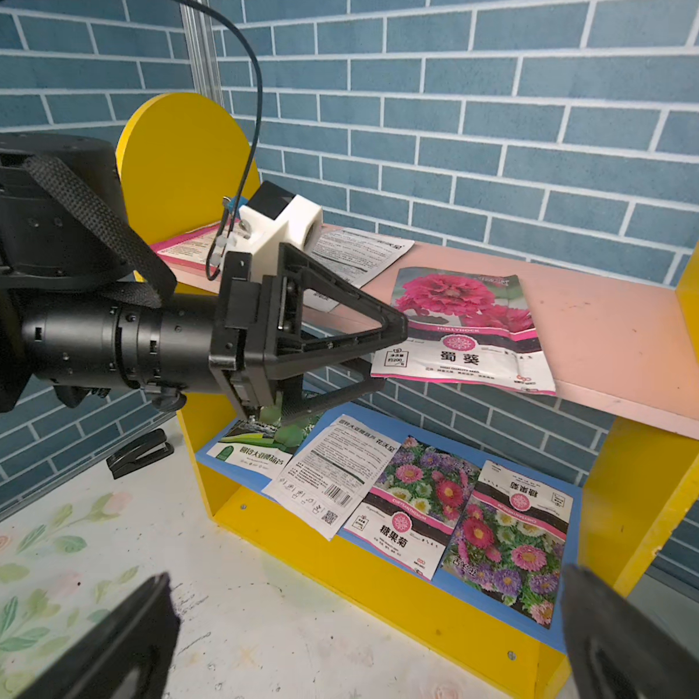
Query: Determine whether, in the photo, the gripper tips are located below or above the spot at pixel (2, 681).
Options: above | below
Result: above
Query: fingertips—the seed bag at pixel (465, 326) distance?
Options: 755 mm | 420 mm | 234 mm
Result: 234 mm
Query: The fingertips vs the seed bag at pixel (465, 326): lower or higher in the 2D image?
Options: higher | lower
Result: lower
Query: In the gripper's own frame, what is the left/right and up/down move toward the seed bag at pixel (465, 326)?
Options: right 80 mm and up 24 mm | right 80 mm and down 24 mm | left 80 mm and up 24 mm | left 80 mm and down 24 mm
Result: right 80 mm and down 24 mm
